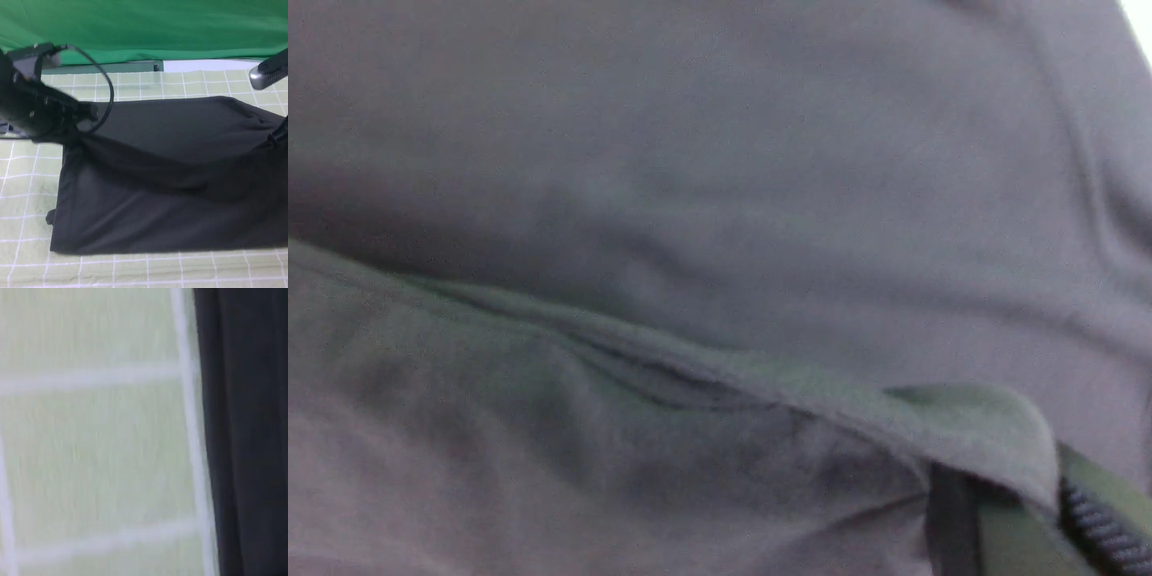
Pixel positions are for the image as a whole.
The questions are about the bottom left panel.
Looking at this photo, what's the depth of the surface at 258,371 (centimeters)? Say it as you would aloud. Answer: twenty centimetres
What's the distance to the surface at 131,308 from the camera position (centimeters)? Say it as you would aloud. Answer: twenty centimetres
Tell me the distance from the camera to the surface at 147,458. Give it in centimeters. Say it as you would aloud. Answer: twenty-one centimetres
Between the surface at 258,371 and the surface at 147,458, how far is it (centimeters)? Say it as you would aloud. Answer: four centimetres
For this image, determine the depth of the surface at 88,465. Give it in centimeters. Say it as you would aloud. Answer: twenty-one centimetres
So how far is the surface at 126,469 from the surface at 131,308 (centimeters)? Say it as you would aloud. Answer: four centimetres
